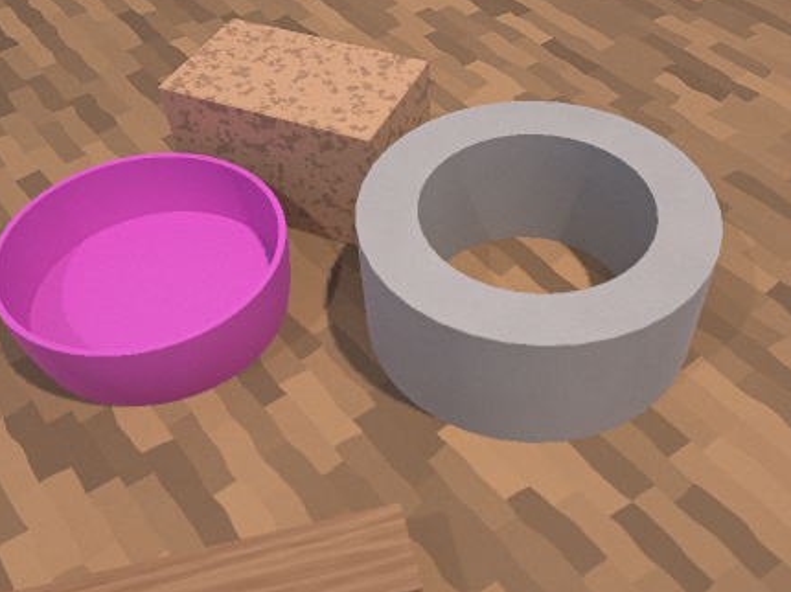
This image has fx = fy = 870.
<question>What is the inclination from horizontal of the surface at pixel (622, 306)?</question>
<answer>0 deg</answer>
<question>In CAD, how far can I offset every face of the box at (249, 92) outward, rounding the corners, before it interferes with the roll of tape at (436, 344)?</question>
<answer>0.5cm</answer>
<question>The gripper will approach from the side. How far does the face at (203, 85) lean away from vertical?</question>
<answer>89 deg</answer>
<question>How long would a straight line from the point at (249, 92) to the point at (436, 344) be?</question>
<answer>12.6cm</answer>
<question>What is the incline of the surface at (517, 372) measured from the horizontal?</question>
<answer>90 deg</answer>
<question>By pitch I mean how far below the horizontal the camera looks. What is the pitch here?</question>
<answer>46 deg</answer>
